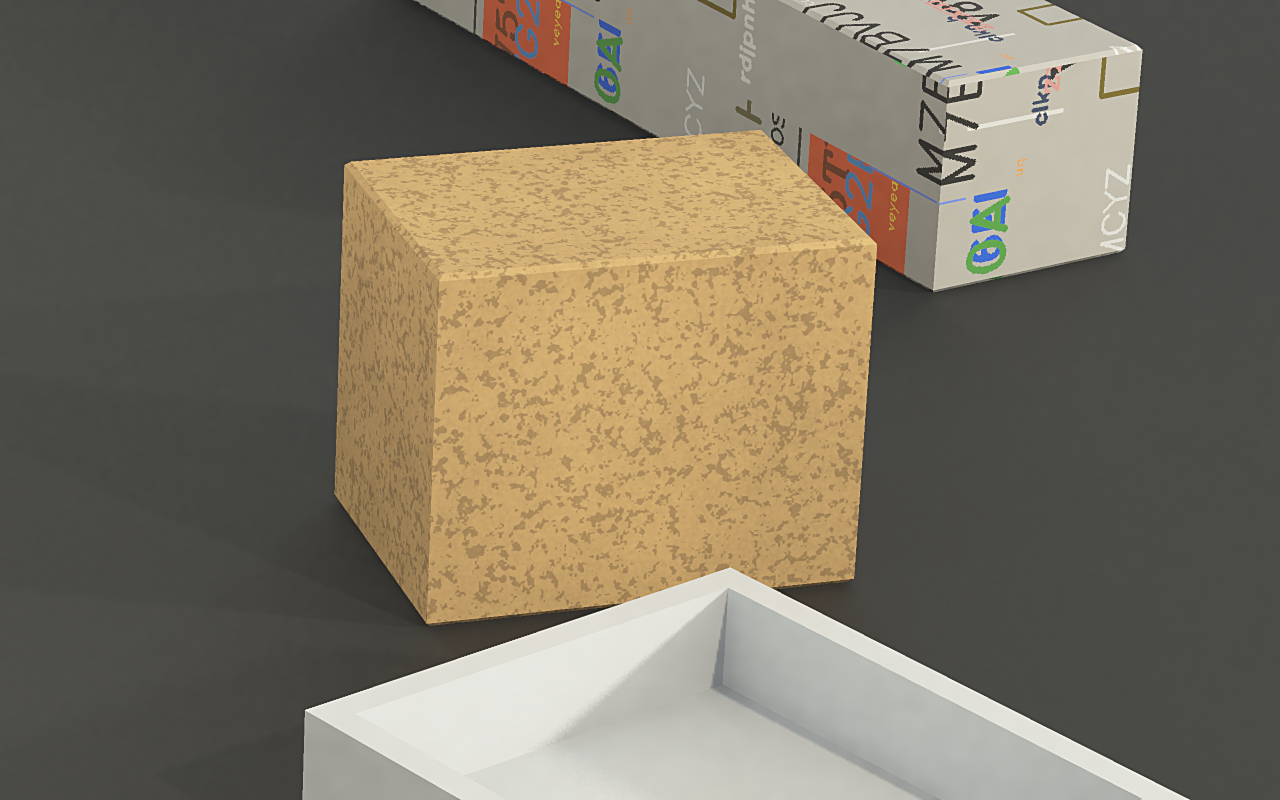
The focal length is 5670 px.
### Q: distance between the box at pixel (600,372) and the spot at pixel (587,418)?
I'd say 0.7 cm.

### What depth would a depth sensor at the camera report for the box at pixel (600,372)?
82.0 cm from the camera.

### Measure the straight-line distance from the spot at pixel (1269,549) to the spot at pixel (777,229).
They're about 9.8 cm apart.

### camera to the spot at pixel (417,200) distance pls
The depth is 83.2 cm.

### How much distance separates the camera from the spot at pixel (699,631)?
Maybe 80.0 cm.

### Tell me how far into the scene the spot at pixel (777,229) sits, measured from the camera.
I'd estimate 82.8 cm.

